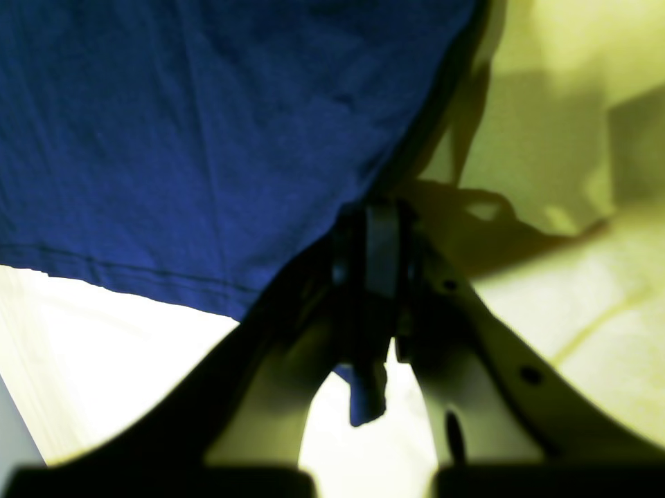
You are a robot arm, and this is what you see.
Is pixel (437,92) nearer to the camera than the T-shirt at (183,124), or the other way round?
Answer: pixel (437,92)
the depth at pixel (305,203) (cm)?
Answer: roughly 16.1 cm
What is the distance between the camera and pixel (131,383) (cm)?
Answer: roughly 35.5 cm
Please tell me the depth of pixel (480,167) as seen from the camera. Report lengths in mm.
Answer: roughly 123 mm
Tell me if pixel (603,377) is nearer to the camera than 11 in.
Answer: yes
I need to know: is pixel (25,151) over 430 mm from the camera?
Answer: no
